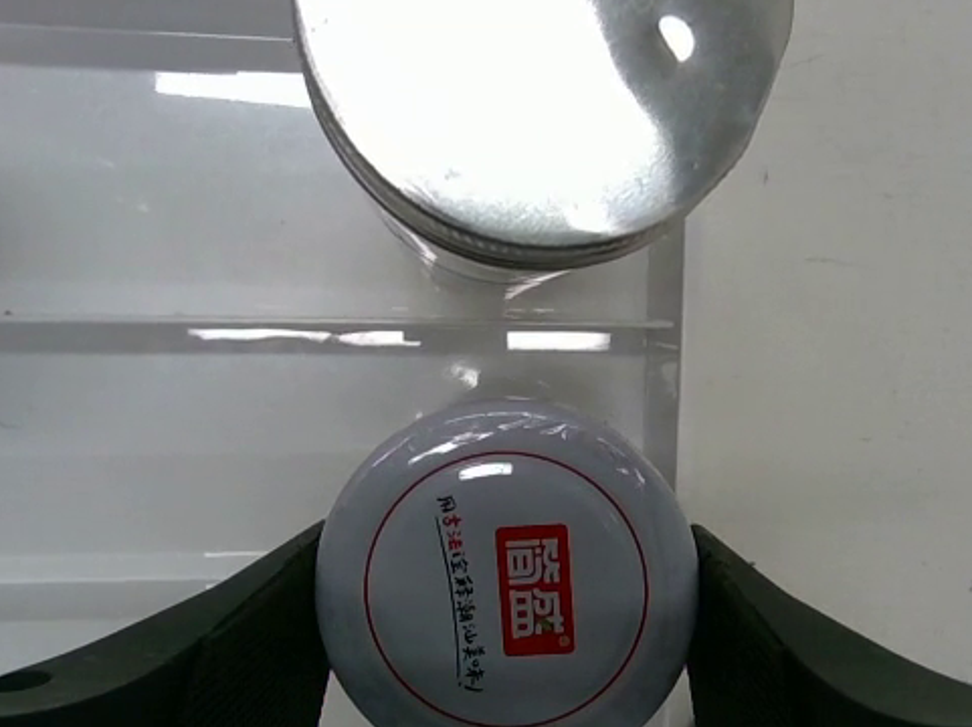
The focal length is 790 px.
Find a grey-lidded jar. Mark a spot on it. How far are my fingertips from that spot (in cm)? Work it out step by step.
Where the fingertips would meet: at (512, 544), depth ≈ 14.9 cm
Grey-lidded jar: at (534, 112), depth ≈ 8.7 cm
Ahead = object depth - fingertip depth = 8.7 - 14.9 = -6.2 cm
Right of the fingertips ≈ 0.5 cm
Down from the fingertips ≈ -5.5 cm
Straight-line distance = √(ahead² + right² + down²) = √((-6.2)² + 0.5² + (-5.5)²) = 8.3 cm
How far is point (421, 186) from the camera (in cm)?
8.8
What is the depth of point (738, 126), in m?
0.091
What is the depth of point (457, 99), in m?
0.086
